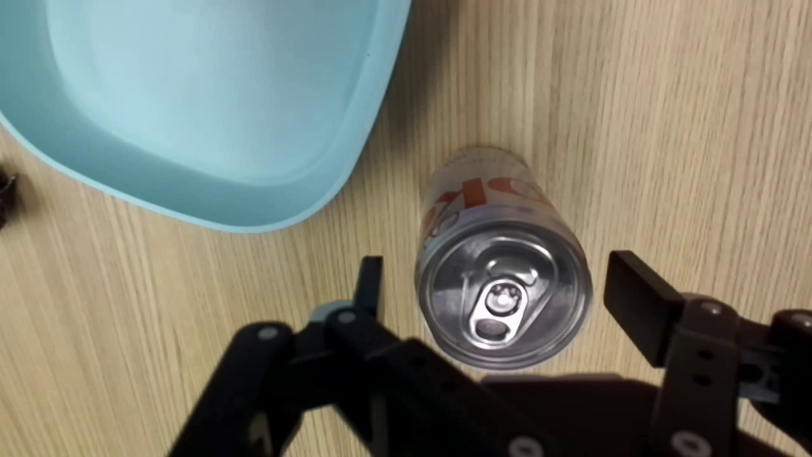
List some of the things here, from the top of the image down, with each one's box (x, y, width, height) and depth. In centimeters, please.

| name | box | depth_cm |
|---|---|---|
| light blue plastic bowl | [0, 0, 410, 232] | 23.4 |
| silver soda can | [415, 147, 178, 224] | 14.7 |
| dark brown object | [0, 169, 16, 60] | 25.1 |

